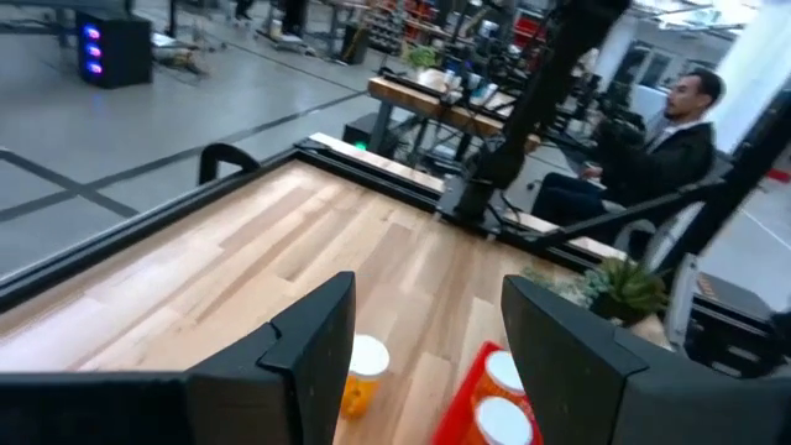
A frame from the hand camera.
- To line the hand up with the red basket at (457,419), how far left or right, and how far up or down, in cm?
- Right by 4.3 centimeters, down by 23.4 centimeters.
- Is the white cap at (368,362) on the gripper's right or left side?
- Left.
- Is the red basket at (457,419) beyond where the jaws end up after a 30 centimeters advance along their pointing direction? Return a boolean.
- False
- Based on the hand-eye camera, up or down to aim at the white cap at (368,362)?
- Down.
- Looking at this photo, what's the depth of the white cap at (368,362), in cm?
- 34.3 centimeters.
